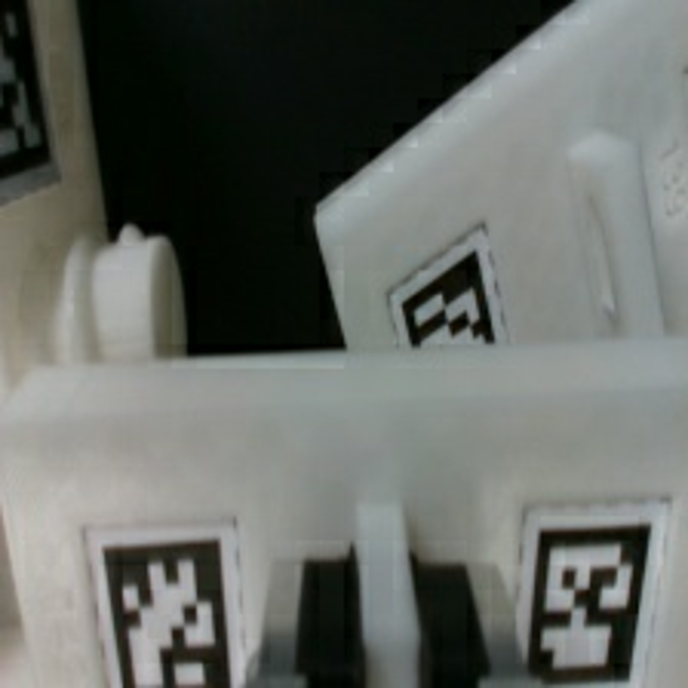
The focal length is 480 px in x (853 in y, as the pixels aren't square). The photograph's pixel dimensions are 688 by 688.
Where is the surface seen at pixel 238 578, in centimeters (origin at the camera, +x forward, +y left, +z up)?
(7.6, 1.7, -2.1)

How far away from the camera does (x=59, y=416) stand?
0.070 metres

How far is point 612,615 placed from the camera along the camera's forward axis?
0.080 m

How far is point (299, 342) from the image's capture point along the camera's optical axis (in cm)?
13.5

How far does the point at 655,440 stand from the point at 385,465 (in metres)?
0.042

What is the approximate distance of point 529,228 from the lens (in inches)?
4.65

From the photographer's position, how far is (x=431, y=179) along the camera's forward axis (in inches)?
4.57

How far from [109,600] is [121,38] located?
0.262 feet

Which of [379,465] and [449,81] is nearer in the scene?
[379,465]

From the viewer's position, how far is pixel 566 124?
0.114 m

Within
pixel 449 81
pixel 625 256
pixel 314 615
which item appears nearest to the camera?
pixel 314 615

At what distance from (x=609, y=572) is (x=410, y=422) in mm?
36

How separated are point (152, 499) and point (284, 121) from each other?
0.069m

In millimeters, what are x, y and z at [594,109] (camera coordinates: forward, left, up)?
(114, -57, 30)

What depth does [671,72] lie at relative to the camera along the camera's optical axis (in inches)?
4.47

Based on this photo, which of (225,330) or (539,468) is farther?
(225,330)

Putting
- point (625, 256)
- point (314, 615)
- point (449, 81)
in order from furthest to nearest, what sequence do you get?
point (449, 81), point (625, 256), point (314, 615)

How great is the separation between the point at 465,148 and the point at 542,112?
0.72 inches

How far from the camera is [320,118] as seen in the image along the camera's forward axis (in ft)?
0.408

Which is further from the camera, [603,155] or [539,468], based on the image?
[603,155]

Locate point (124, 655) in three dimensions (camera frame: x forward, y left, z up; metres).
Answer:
(0.078, 0.036, -0.028)

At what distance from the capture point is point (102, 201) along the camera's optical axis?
0.125 meters
